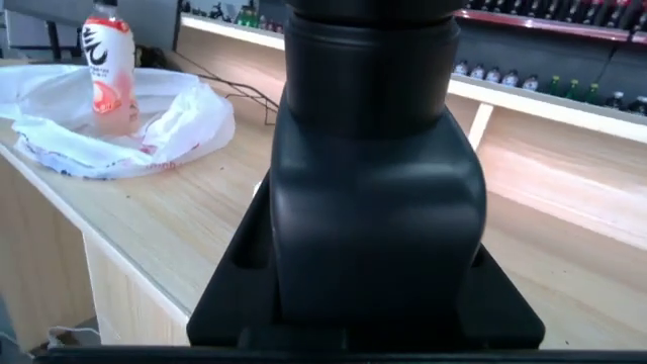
The distance from the camera to the spot at (262, 88) is 78.1cm.
The distance from the camera to the spot at (92, 189) is 39.5cm.
Seen from the camera, the spot at (560, 345) lies at a depth of 29.1cm.
